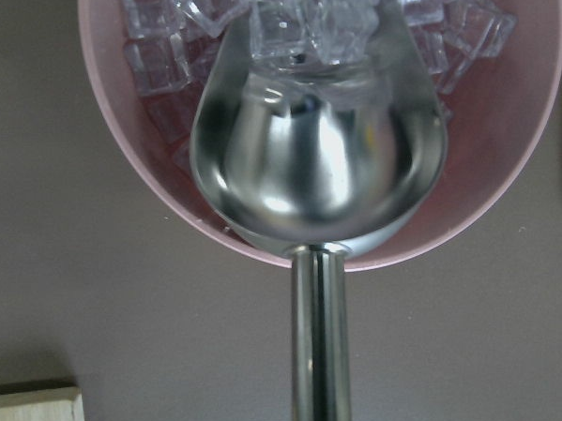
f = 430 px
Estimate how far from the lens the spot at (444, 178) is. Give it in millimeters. The spot at (444, 178) sits about 222 mm away.
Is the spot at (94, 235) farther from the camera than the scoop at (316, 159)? Yes
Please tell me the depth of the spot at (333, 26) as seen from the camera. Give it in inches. Approximately 5 in.
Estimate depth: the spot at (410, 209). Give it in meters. 0.12 m or so.
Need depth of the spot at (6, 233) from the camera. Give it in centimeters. I'd say 24 cm.
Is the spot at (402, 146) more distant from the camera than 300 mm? No
